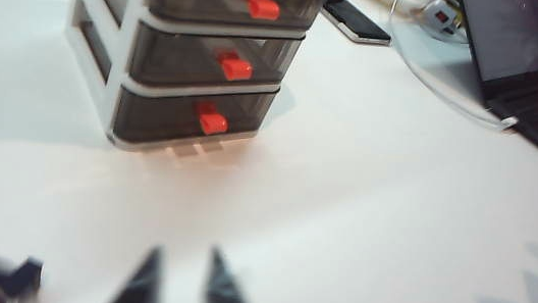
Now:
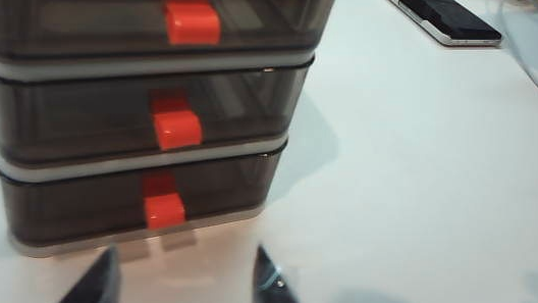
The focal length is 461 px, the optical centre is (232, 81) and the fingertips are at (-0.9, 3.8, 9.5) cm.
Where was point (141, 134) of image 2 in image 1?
[206, 73]
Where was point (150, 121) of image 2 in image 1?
[215, 65]
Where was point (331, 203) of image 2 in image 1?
[297, 132]
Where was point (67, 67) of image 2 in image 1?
[188, 26]
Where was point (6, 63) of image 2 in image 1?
[160, 21]
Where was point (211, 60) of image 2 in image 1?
[259, 30]
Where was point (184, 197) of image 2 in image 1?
[225, 116]
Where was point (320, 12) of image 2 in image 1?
[315, 8]
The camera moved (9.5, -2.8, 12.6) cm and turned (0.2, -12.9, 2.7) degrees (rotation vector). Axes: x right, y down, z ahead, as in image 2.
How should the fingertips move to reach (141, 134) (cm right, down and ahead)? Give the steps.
In image 1: (206, 73)
Lens distortion: small
With the camera's turn undone = (206, 73) rotated by (-0.2, 12.9, -2.7) degrees = (310, 73)
Shift in x = 310 - 141 = 169 px
Pixels from centre = 310 - 232 = 78 px
Depth = (focal length × move right - pixels from centre × move ahead) / shift = (461 × 9.5 - 78 × 12.6) / 169 = (4379.5 - 982.8) / 169 = 3396.7 / 169 = 20.1 cm
Right of the camera = (x - centre x) × depth / focal length = (141 - 232) × 20.1 / 461 = -4.0 cm
Down from the camera = (y - centre y) × depth / focal length = (134 - 81) × 20.1 / 461 = 2.3 cm
Offset = (right, down, depth) - fingertips = (-4.0, 2.3, 20.1) - (-0.9, 3.8, 9.5) = (-3.1, -1.5, 10.6) cm
Would closing now pinch that exact spot? no
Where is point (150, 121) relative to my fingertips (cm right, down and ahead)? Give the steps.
In image 1: (215, 65)
Lens distortion: small
With the camera's turn undone = (215, 65) rotated by (-0.2, 12.9, -2.7) degrees = (319, 65)
Shift in x = 319 - 150 = 169 px
Pixels from centre = 319 - 232 = 87 px
Depth = (focal length × move right - pixels from centre × move ahead) / shift = (461 × 9.5 - 87 × 12.6) / 169 = (4379.5 - 1096.2) / 169 = 3283.3 / 169 = 19.4 cm
Right of the camera = (x - centre x) × depth / focal length = (150 - 232) × 19.4 / 461 = -3.5 cm
Down from the camera = (y - centre y) × depth / focal length = (121 - 81) × 19.4 / 461 = 1.7 cm
Offset = (right, down, depth) - fingertips = (-3.5, 1.7, 19.4) - (-0.9, 3.8, 9.5) = (-2.6, -2.1, 9.9) cm
Would closing now pinch that exact spot? no
